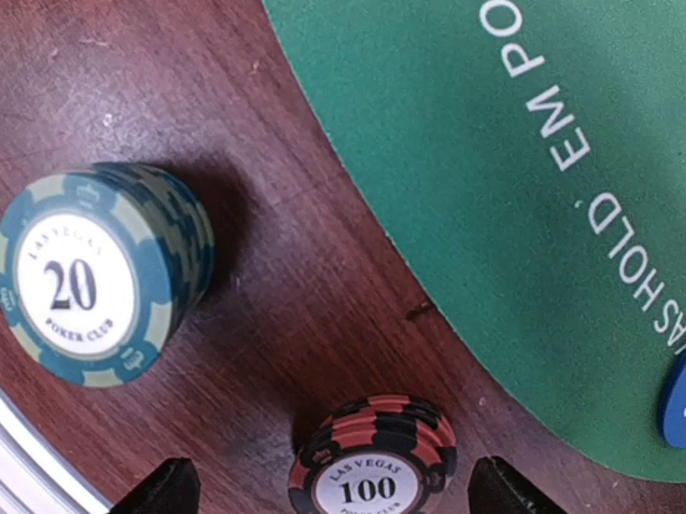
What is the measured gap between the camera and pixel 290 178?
0.090 metres

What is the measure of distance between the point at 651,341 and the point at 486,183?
0.074 metres

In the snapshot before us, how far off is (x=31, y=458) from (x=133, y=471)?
0.043m

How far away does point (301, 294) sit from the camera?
0.096 meters

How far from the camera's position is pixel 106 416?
0.335 feet

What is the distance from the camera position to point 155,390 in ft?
0.329

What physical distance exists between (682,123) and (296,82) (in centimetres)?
10.5

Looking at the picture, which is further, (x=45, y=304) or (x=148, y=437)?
(x=148, y=437)

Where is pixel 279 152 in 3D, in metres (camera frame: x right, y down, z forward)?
(-0.014, -0.023, 0.089)

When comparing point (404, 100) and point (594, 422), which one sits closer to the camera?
point (404, 100)

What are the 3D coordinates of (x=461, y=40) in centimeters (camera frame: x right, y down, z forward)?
(2.6, -4.8, 8.2)

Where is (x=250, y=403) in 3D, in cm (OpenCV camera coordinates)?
(-2.3, 3.8, 10.2)

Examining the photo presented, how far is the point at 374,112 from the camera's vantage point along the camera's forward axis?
8.6 centimetres

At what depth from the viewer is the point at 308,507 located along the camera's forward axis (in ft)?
0.309

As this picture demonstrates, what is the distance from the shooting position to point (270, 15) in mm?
80

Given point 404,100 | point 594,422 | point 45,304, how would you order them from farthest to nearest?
point 594,422 → point 404,100 → point 45,304

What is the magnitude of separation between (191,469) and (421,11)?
0.125 m

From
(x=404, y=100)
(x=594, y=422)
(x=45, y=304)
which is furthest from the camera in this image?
(x=594, y=422)

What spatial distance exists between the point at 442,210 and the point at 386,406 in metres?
0.048

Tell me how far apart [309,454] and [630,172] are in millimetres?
106

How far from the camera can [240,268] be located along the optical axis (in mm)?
94

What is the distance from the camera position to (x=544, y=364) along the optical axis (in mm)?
100
